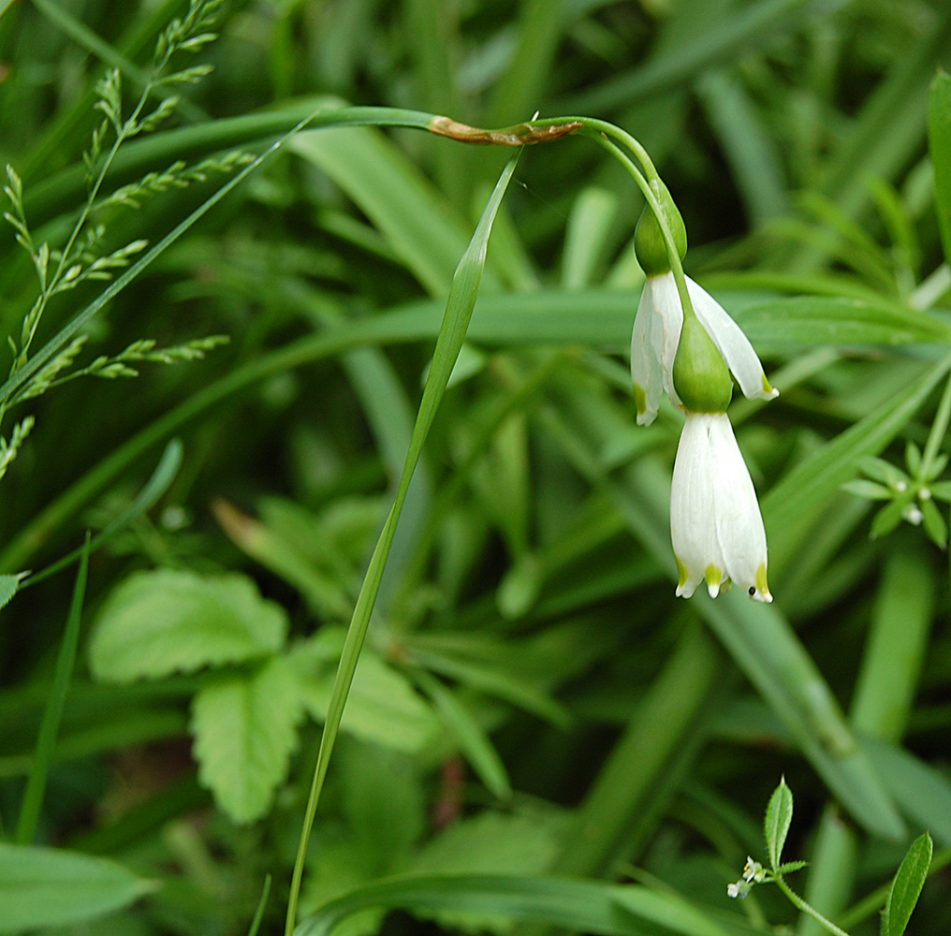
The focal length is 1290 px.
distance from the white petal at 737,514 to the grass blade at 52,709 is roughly 8 cm
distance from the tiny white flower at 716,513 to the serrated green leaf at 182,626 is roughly 10 cm
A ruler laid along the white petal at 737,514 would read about 2 cm.
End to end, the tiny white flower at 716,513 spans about 2 cm.
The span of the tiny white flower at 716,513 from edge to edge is 1 cm.
